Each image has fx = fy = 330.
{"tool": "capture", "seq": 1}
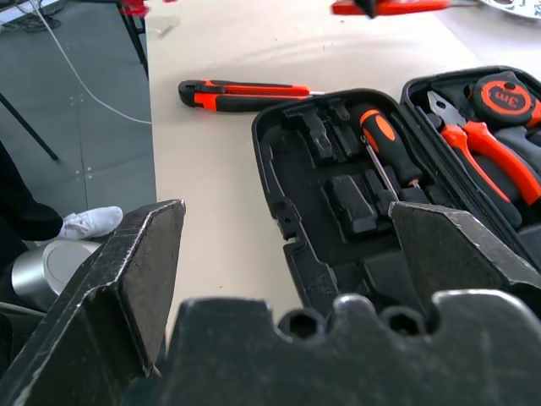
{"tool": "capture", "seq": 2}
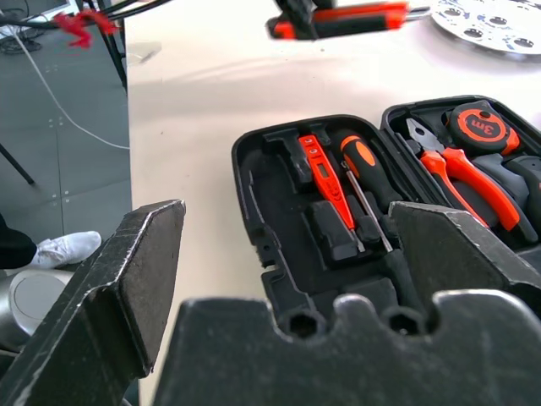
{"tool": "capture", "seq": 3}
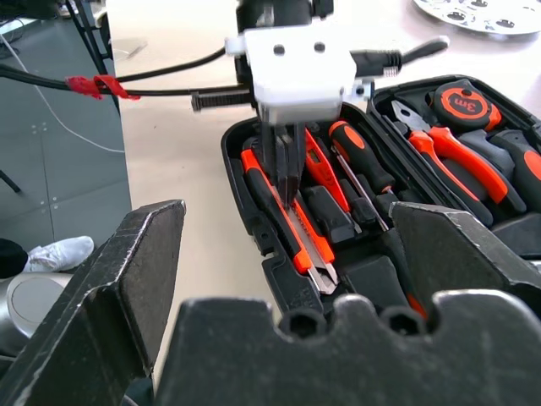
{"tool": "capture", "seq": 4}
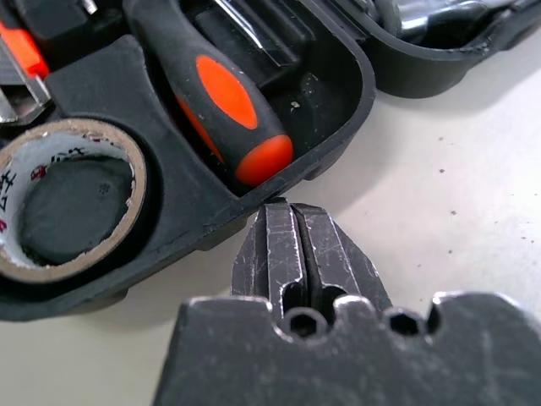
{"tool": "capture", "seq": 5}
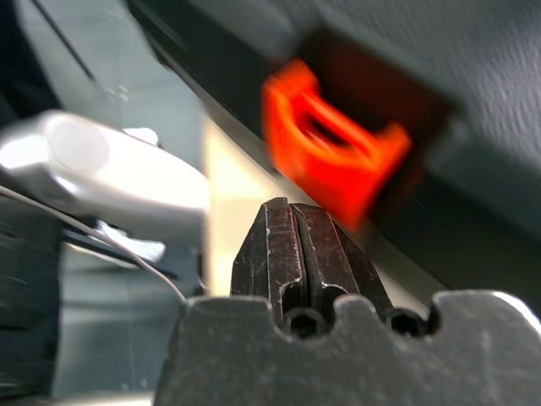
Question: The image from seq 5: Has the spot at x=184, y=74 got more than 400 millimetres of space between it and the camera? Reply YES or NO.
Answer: NO

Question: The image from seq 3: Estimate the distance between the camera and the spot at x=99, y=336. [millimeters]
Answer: Depth: 61 millimetres.

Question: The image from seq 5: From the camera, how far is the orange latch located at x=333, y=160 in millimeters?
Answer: It's 82 millimetres away.

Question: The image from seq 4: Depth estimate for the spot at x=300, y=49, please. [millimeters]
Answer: Estimated at 134 millimetres.

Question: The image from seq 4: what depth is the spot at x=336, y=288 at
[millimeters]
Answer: Looks like 64 millimetres.

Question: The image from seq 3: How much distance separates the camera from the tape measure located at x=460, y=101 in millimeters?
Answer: Around 324 millimetres.

